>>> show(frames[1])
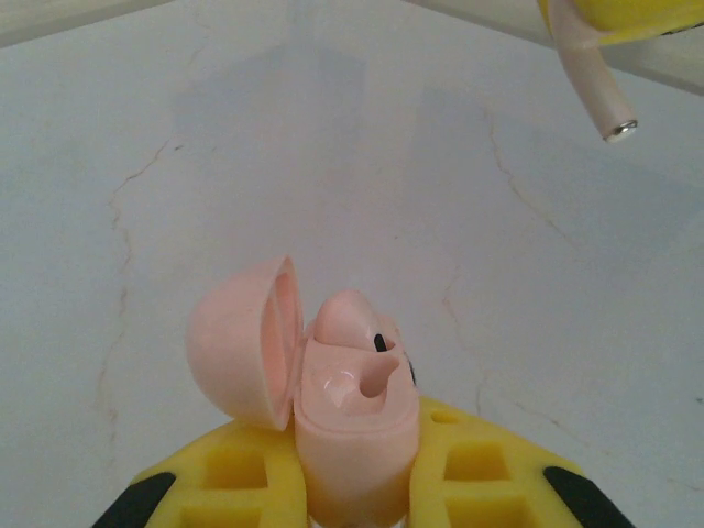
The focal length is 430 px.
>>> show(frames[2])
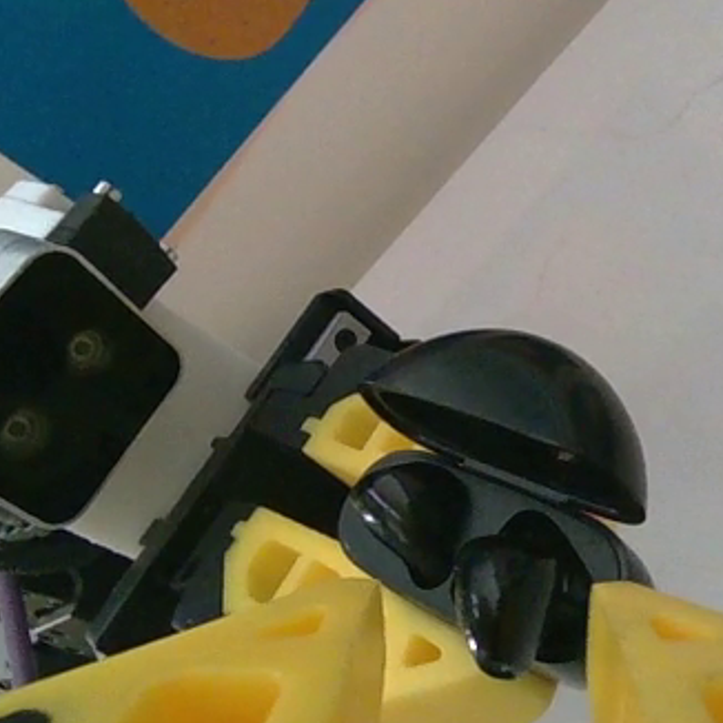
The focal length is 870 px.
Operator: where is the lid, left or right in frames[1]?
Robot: Left
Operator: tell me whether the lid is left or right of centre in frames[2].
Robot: Right
